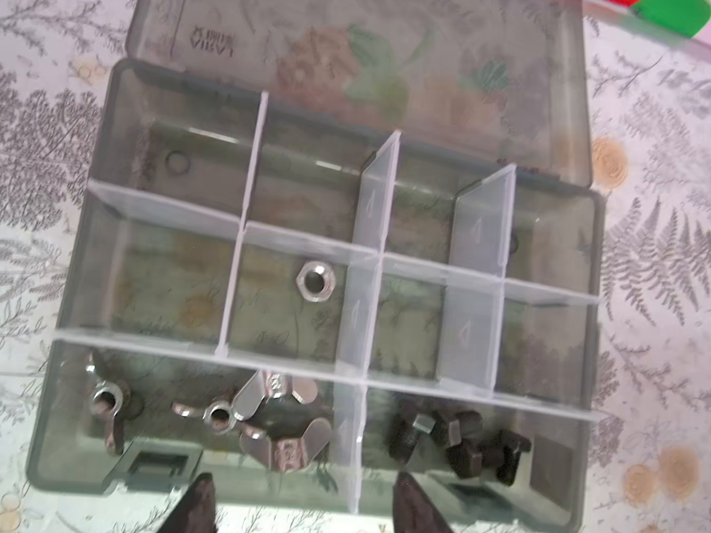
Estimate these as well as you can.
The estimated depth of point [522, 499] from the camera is 24.7 cm.
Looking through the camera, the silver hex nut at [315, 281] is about 23.4 cm away.
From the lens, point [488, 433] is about 26.3 cm away.
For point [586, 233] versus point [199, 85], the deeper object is point [586, 233].
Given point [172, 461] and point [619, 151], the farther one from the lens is point [619, 151].
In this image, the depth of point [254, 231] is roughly 18.2 cm.
